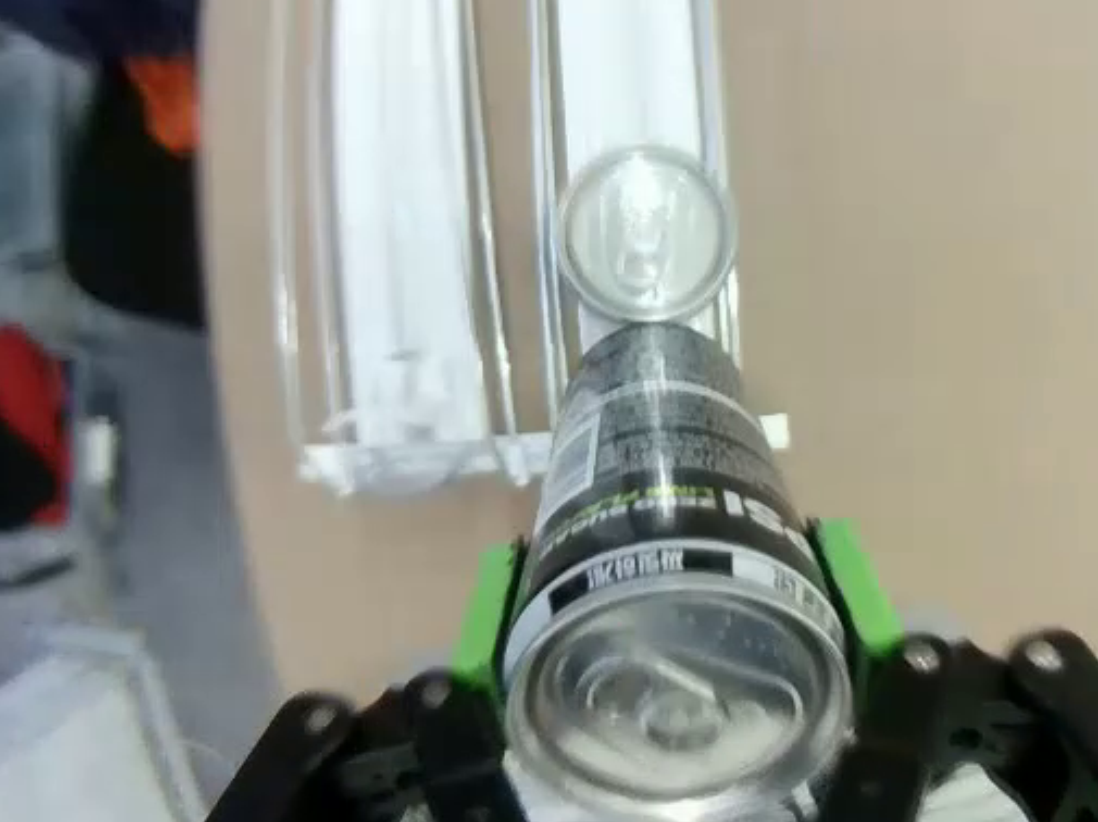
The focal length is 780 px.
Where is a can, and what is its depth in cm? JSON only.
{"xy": [675, 666], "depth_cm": 10.7}
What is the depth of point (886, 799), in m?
0.079
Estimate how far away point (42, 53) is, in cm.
108.0
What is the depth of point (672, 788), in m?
0.111
